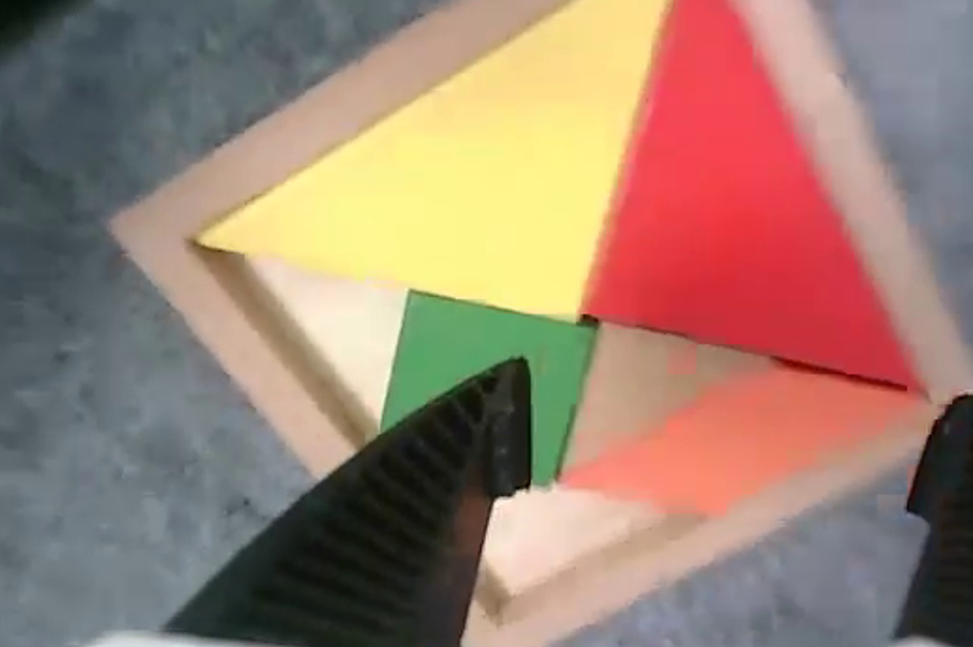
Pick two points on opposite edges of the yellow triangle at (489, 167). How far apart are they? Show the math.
Physical size ≈ 4.6 cm
Edges: (439, 86), (578, 310)
Size in the image = sqrt((578 - 439)^2 + (310 - 86)^2) = 264 px
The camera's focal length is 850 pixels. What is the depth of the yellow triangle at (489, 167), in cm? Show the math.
Depth = focal length * physical size / size in the image = 850 * 4.6 / 264 = 14.8 cm
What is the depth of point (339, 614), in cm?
8.2
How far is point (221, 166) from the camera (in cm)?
14.7
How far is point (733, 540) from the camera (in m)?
0.174
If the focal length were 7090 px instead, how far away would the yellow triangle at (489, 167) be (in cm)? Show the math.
Depth = focal length * physical size / size in the image = 7090 * 4.6 / 264 = 123.5 cm
